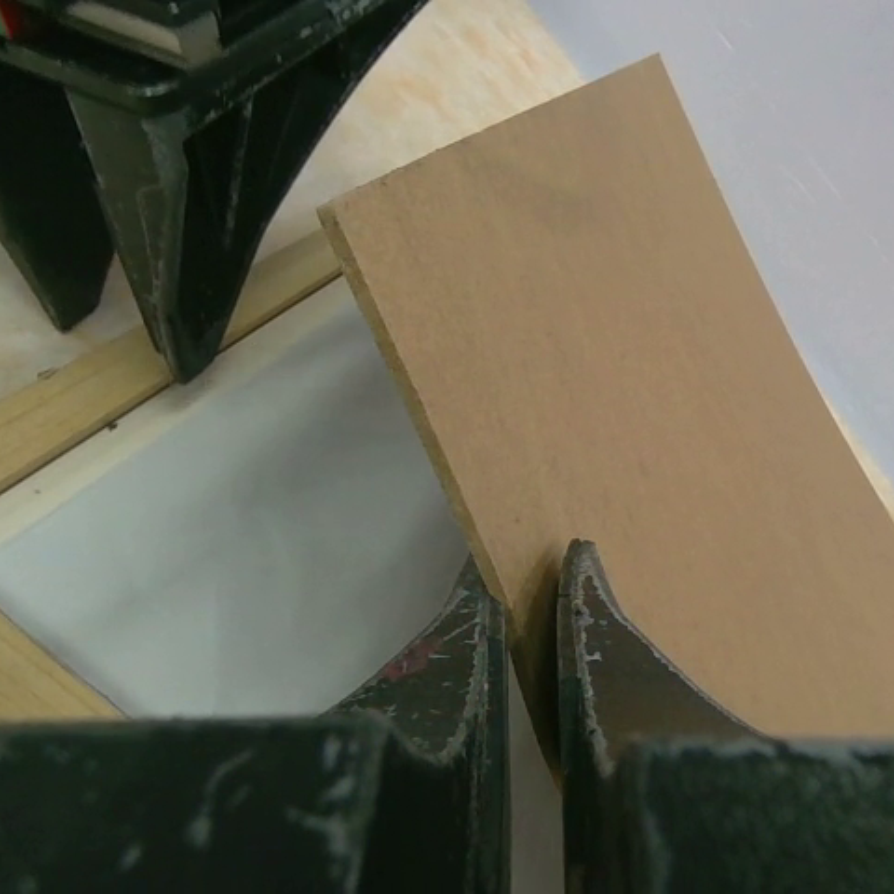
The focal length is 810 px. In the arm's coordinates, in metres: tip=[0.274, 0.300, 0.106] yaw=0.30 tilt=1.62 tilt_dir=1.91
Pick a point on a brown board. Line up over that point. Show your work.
Brown board: pixel (621, 414)
Where the gripper would land: (316, 720)
Gap right in the image ≈ 0.027 m
Gap up in the image ≈ 0.061 m
Image right, in the arm's axes = (cos(yaw), sin(yaw)) = (cos(0.30), sin(0.30)) = (0.955, 0.296)
Image up, in the arm's axes = (-sin(yaw), cos(yaw)) = (-0.296, 0.955)
Move = gap right · image right + gap up · image up = 0.027 · (0.955, 0.296) + 0.061 · (-0.296, 0.955) = (0.008, 0.066) m
Target = tip + move = (0.274, 0.300) + (0.008, 0.066) = (0.282, 0.366) m
Length of the move = √(0.008² + 0.066²) = 0.066 m
Already lined up (within 0.02 m)? 0.066 ≥ 0.02, so no
